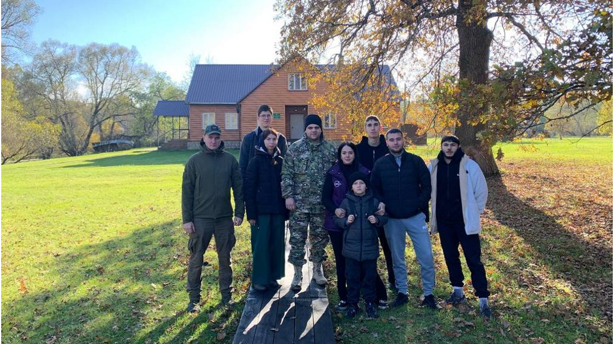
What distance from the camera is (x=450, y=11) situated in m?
11.5

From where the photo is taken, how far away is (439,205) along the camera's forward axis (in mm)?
5059

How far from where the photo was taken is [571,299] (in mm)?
5559

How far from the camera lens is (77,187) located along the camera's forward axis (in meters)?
17.5

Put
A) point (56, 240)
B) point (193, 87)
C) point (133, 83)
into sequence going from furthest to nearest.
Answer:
point (133, 83) > point (193, 87) > point (56, 240)

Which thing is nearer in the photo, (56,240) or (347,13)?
(56,240)

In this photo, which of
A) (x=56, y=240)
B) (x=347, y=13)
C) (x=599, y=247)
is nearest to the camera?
(x=599, y=247)

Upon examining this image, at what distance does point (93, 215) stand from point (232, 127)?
23.8m

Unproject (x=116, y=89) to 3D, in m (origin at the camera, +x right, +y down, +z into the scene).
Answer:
(-25.25, -10.90, 54.66)

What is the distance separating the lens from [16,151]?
3547 centimetres

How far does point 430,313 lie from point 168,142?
3619 centimetres

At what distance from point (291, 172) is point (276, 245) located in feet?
3.39

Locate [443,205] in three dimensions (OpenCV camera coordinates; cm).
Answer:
(166, 41, 502)

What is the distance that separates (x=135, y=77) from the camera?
181ft

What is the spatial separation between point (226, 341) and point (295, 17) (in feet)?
33.6

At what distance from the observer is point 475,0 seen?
827 cm

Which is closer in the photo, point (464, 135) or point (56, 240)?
point (56, 240)

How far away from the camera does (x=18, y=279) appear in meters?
7.09

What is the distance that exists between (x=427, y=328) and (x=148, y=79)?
58891 millimetres

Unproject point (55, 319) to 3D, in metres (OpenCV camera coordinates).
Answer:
(-3.35, 1.97, 5.51)

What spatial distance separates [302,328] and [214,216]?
1741 millimetres

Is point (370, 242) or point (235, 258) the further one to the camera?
point (235, 258)

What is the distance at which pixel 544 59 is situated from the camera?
528 cm
